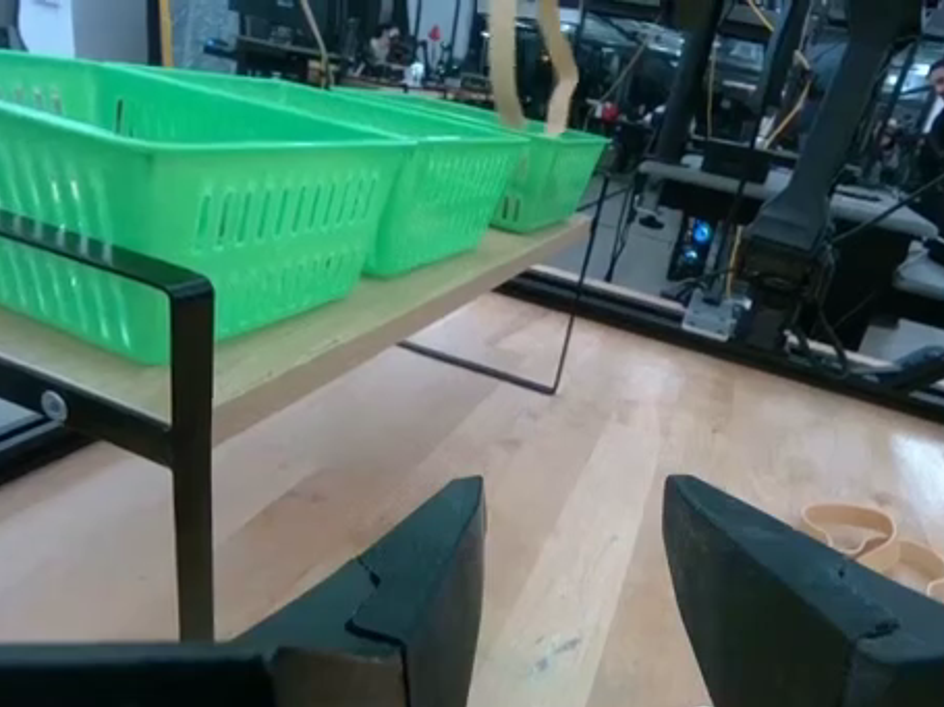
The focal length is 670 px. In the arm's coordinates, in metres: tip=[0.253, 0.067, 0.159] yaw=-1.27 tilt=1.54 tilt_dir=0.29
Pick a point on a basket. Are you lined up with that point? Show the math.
Basket: at (235, 187)
Where the gripper would land if lowered straight down: below the picture
Gap right in the picture: about -0.083 m
Gap up in the picture: about 0.070 m
Picture right, in the arm's axes = (cos(yaw), sin(yaw)) = (cos(-1.27), sin(-1.27)) = (0.296, -0.955)
Picture up, in the arm's axes = (-sin(yaw), cos(yaw)) = (0.955, 0.296)
Move = gap right * picture right + gap up * picture up = -0.083 * (0.296, -0.955) + 0.070 * (0.955, 0.296) = (0.042, 0.100) m
Goal = tip + move = (0.253, 0.067) + (0.042, 0.100) = (0.295, 0.167) m
Distance to move = sqrt(0.042^2 + 0.100^2) = 0.108 m
Lined up (within 0.02 m)? 0.108 >= 0.02, so no
